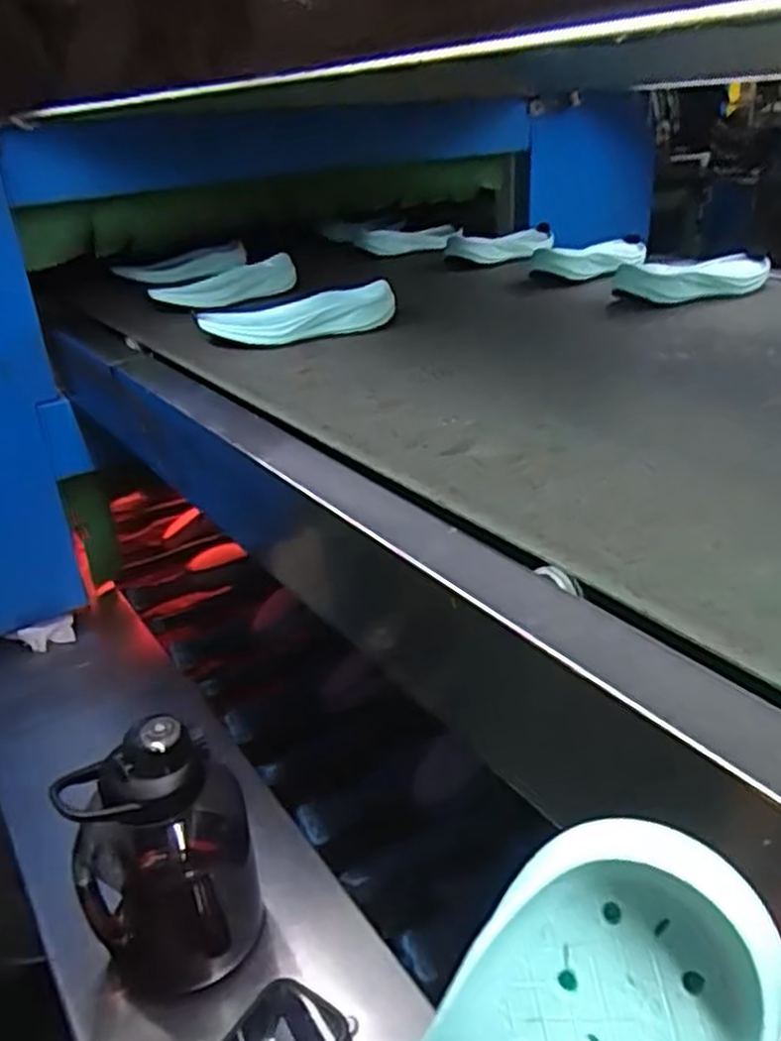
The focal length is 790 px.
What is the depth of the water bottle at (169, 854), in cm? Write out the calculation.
Edge pixels: (128, 729), (200, 990)
Physical size: about 21.9 cm
Apparent size = sqrt((200 - 128)^2 + (990 - 729)^2) = 271 px
Distance from the camera = focal length * physical size / apparent size = 790 * 21.9 / 271 = 63.8 cm
